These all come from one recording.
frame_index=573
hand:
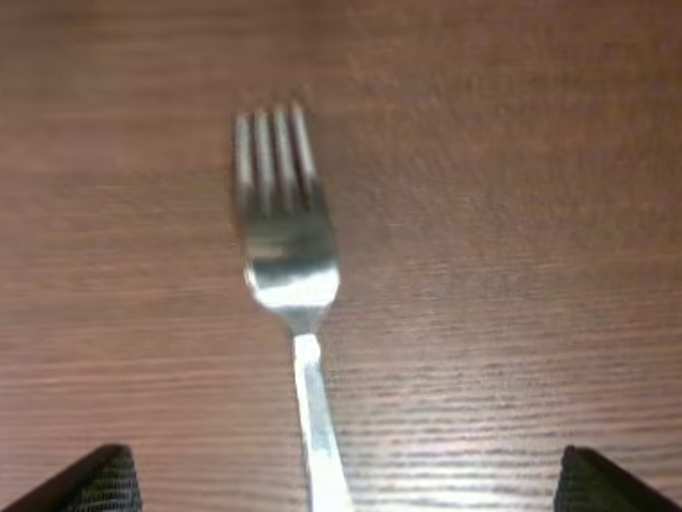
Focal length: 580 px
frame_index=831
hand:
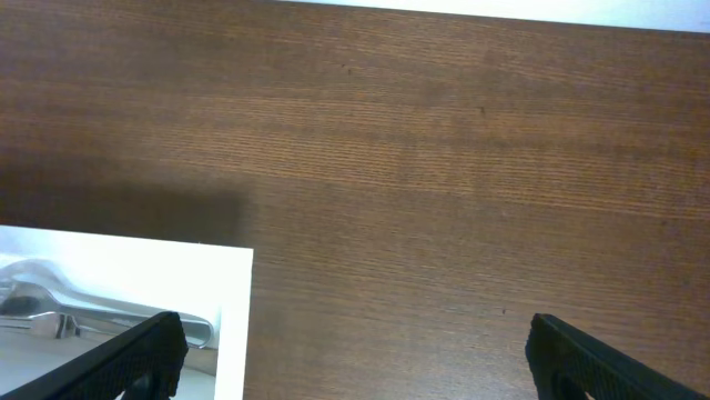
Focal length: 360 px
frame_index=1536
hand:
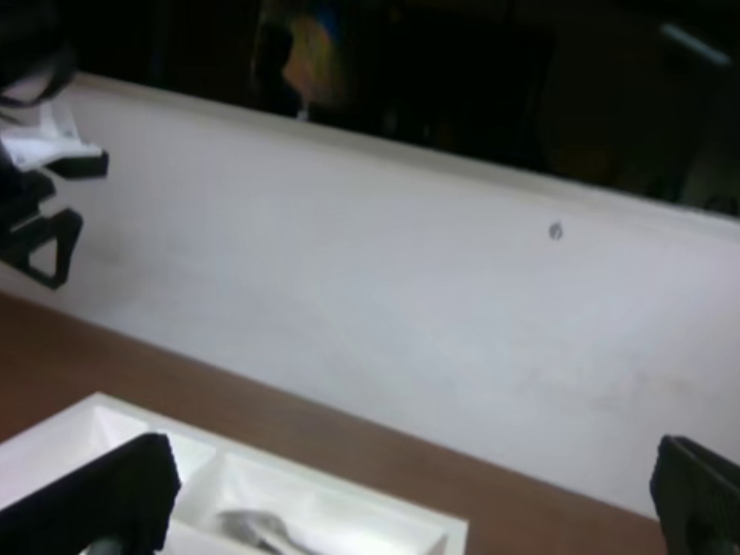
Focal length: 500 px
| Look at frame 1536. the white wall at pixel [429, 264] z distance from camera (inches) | 26.0 |
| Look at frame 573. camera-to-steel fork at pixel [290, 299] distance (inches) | 6.9 |
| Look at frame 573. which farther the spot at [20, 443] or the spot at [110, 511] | spot at [20, 443] |
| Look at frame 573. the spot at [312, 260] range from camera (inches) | 6.8 |
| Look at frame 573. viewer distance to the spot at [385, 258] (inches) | 7.5 |
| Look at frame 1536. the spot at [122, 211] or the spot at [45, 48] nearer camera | spot at [45, 48] |
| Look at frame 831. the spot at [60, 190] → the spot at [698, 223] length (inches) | 20.3 |
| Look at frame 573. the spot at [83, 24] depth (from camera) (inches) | 6.8 |
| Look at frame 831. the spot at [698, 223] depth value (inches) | 10.7 |
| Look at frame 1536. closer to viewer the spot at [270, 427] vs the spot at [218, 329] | spot at [270, 427] |
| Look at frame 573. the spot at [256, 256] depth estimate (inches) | 6.8 |
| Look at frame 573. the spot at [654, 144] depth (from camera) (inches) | 7.5 |
